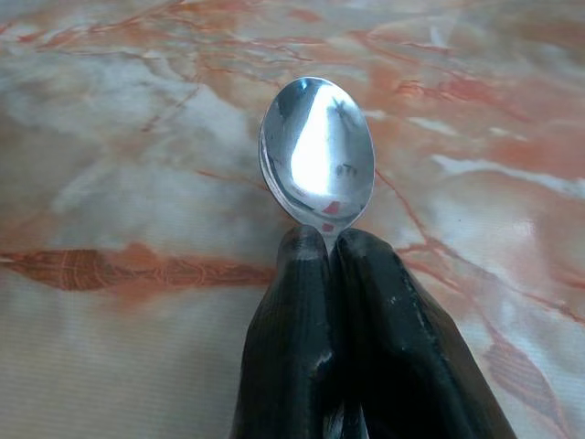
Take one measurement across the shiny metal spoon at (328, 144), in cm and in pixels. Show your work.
Actual span ~ 4.7 cm
Opposite edges: (278, 202), (359, 109)
Span in the image = sqrt((359 - 278)**2 + (202 - 109)**2) = 123 px
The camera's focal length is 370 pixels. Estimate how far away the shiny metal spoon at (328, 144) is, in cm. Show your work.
Distance = focal length * actual span / span in the image = 370 * 4.7 / 123 = 14.1 cm
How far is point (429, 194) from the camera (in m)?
0.134
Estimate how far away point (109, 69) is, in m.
0.185
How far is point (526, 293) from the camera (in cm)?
11.2
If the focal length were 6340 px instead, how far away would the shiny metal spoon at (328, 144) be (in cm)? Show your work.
Distance = focal length * actual span / span in the image = 6340 * 4.7 / 123 = 242.3 cm
